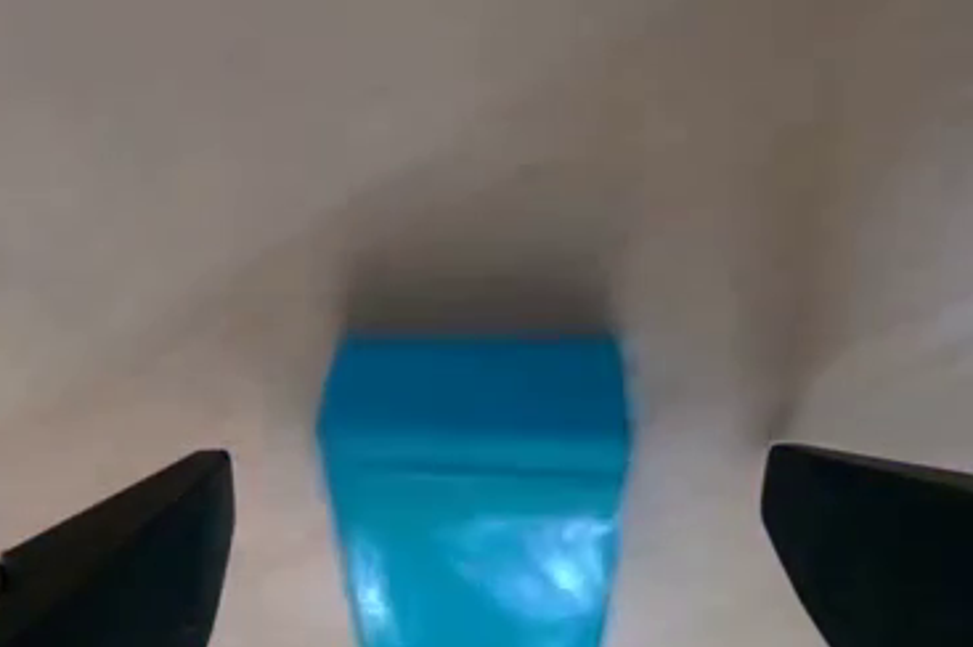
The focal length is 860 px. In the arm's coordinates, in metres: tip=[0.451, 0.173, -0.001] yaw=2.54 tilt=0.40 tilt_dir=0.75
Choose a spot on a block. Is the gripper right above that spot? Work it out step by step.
Block: pixel (473, 518)
Where the gripper would land: (512, 489)
Offset right in the image ≈ -0.005 m
Offset up in the image ≈ 0.010 m (measured parallel to the ground, though from here the point appears below the landing spot)
Image right, in the arm's axes = (cos(yaw), sin(yaw)) = (cos(2.54), sin(2.54)) = (-0.824, 0.566)
Image up, in the arm's axes = (-sin(yaw), cos(yaw)) = (-0.566, -0.824)
Move = offset right * image right + offset up * image up = -0.005 * (-0.824, 0.566) + 0.010 * (-0.566, -0.824) = (-0.002, -0.011) m
Goal = tip + move = (0.451, 0.173) + (-0.002, -0.011) = (0.449, 0.162) m
Distance to move = sqrt((-0.002)^2 + (-0.011)^2) = 0.011 m
Lined up (within 0.02 m)? 0.011 < 0.02, so yes
